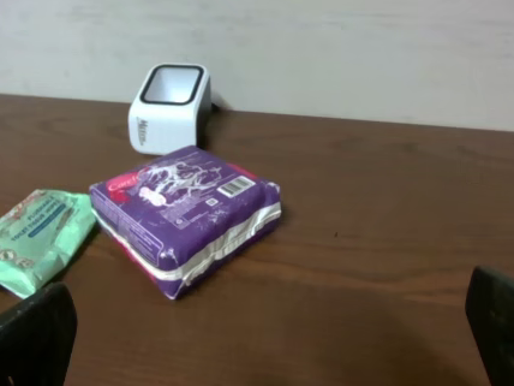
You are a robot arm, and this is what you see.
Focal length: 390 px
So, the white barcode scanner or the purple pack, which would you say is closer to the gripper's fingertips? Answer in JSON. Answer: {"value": "purple pack"}
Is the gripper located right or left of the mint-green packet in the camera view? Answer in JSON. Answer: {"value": "right"}
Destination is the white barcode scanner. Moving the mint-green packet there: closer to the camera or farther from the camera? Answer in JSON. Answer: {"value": "farther"}
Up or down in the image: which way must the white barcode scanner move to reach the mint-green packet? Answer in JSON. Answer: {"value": "down"}
